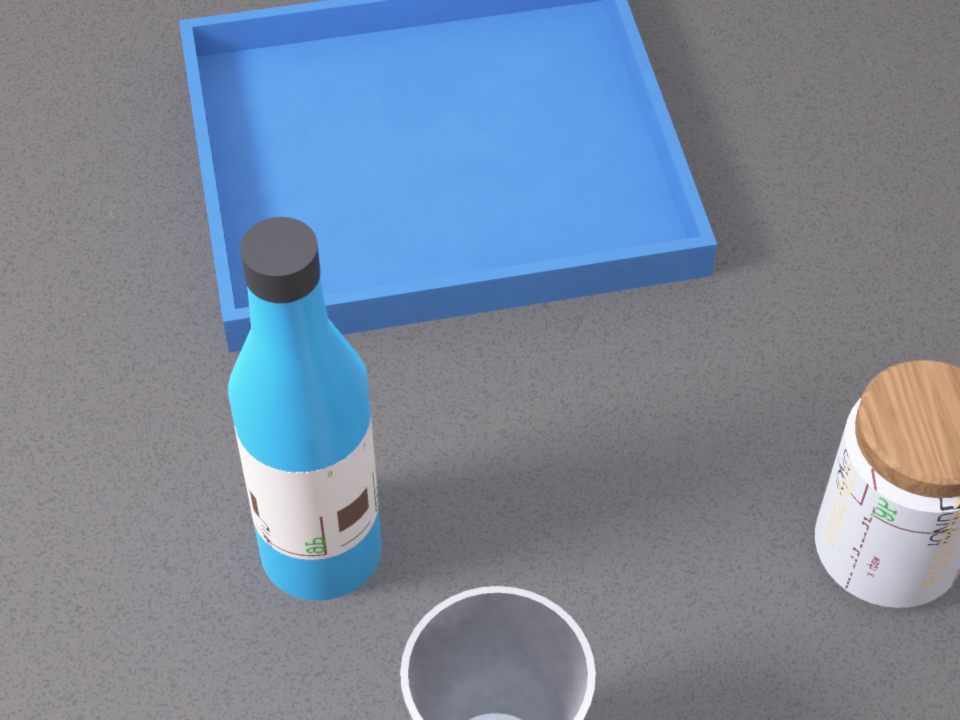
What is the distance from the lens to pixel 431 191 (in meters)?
1.00

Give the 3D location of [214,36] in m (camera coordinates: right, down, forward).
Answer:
(-0.160, -0.195, 1.051)

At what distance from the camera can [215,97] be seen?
40.99 inches

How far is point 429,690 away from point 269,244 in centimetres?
21.3

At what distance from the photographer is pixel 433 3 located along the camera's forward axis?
1065 millimetres

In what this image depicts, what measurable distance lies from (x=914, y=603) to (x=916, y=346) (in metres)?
0.16

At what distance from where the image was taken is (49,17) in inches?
42.76

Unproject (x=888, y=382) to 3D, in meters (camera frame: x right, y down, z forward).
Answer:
(0.183, 0.010, 0.783)

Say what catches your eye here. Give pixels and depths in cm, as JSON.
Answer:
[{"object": "tray", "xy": [442, 154], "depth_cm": 101.5}]

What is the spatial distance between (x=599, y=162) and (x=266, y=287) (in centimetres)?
37.9

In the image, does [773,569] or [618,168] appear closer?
[773,569]

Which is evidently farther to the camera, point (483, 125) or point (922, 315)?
point (483, 125)

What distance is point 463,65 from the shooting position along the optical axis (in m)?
1.06

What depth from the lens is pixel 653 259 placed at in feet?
3.09

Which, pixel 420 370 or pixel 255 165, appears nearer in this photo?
pixel 420 370

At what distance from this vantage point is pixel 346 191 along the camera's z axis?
1.00 metres

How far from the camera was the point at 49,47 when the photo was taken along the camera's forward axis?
3.511ft

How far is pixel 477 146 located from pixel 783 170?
17.8 centimetres
